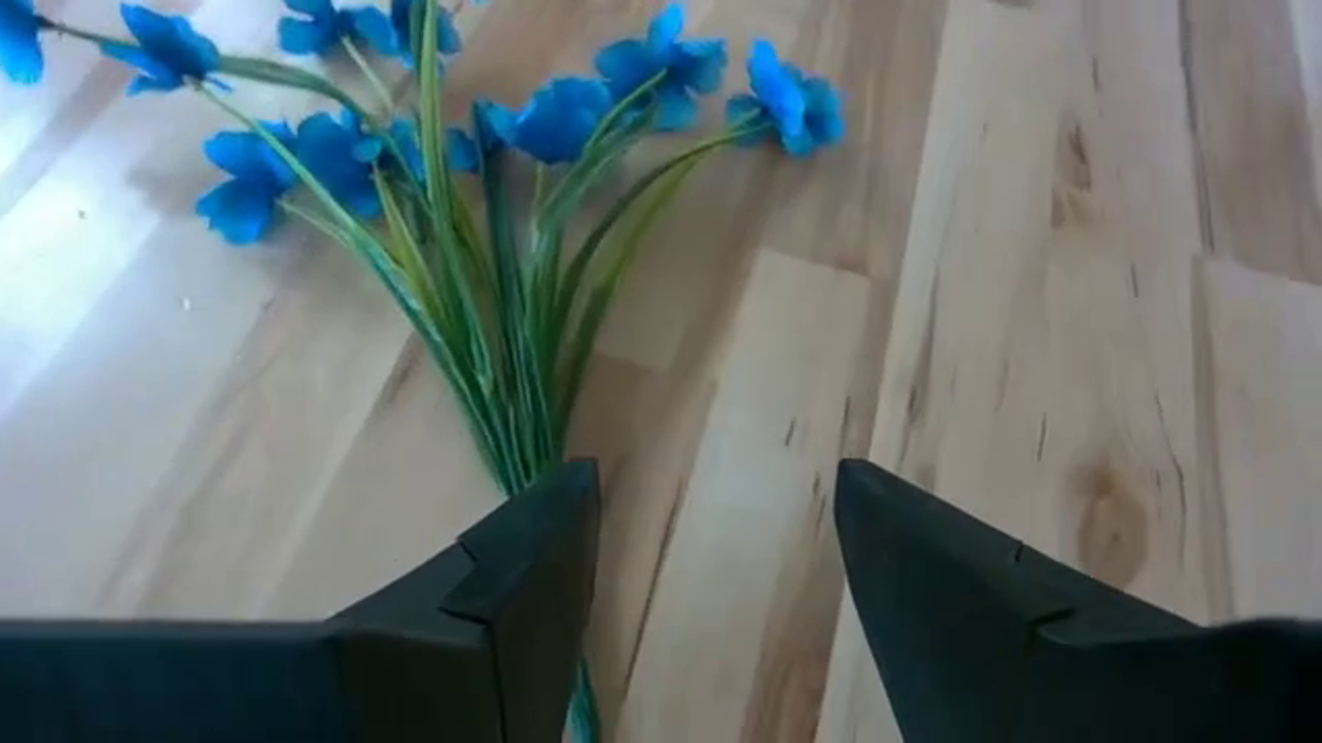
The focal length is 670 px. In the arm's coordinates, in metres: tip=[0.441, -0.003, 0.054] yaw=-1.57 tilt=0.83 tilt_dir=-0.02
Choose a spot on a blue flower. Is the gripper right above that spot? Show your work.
Blue flower: pixel (176, 58)
Going straight down, the gripper lands at: (702, 572)
Gap right in the image ≈ -0.145 m
Gap up in the image ≈ 0.129 m
Image right, in the arm's axes = (cos(yaw), sin(yaw)) = (cos(-1.57), sin(-1.57)) = (0.001, -1.000)
Image up, in the arm's axes = (-sin(yaw), cos(yaw)) = (1.000, 0.001)
Move = gap right × image right + gap up × image up = -0.145 × (0.001, -1.000) + 0.129 × (1.000, 0.001) = (0.129, 0.145) m
Target = tip + move = (0.441, -0.003) + (0.129, 0.145) = (0.570, 0.142) m
Distance to move = √(0.129² + 0.145²) = 0.194 m
Lined up (within 0.02 m)? 0.194 ≥ 0.02, so no
